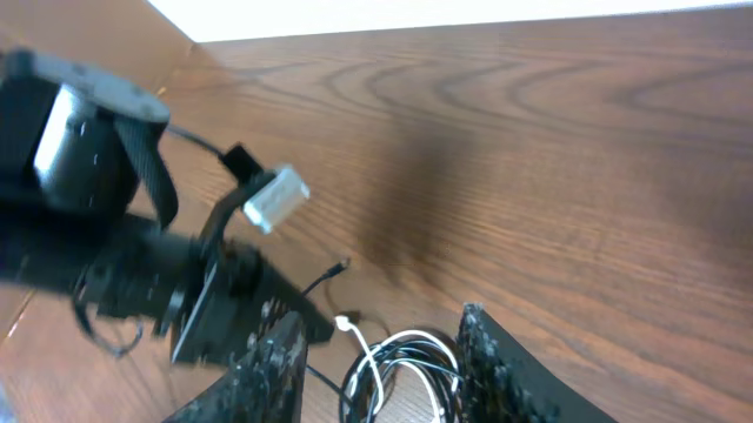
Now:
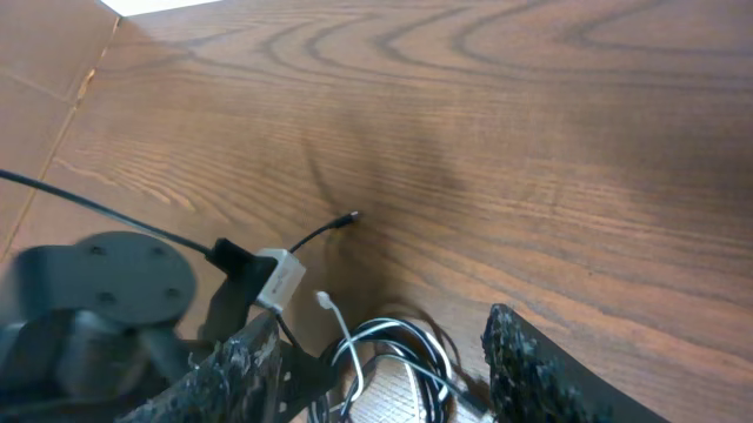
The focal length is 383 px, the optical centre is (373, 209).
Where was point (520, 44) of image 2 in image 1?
[571, 100]
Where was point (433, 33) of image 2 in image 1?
[489, 83]
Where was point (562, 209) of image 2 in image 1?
[605, 256]
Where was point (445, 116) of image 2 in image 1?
[496, 160]
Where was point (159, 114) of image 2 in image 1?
[222, 132]
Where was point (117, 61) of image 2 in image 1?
[186, 81]
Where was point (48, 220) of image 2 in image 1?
hidden
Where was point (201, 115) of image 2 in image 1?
[262, 137]
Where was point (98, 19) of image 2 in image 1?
[174, 43]
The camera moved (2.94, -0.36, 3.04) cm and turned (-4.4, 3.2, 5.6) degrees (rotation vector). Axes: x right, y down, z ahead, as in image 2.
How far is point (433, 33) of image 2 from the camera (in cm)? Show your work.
Same point in image 1: (489, 83)
Lens distortion: small
With the camera's turn undone = (489, 83) rotated by (4.4, -3.2, -5.6) degrees = (455, 42)
Disparity in x = 455 - 433 = 22 px
Pixels from centre = 455 - 373 = 82 px
Depth = (focal length × move right - pixels from centre × move ahead) / disparity = (383 × 2.94 - 82 × 3.04) / 22 = (1126.02 - 249.28) / 22 = 876.74 / 22 = 39.9 cm
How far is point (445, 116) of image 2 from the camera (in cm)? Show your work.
Same point in image 1: (496, 160)
Lens distortion: small
With the camera's turn undone = (496, 160) rotated by (4.4, -3.2, -5.6) degrees = (468, 120)
Disparity in x = 468 - 445 = 23 px
Pixels from centre = 468 - 373 = 95 px
Depth = (focal length × move right - pixels from centre × move ahead) / disparity = (383 × 2.94 - 95 × 3.04) / 23 = (1126.02 - 288.8) / 23 = 837.22 / 23 = 36.4 cm
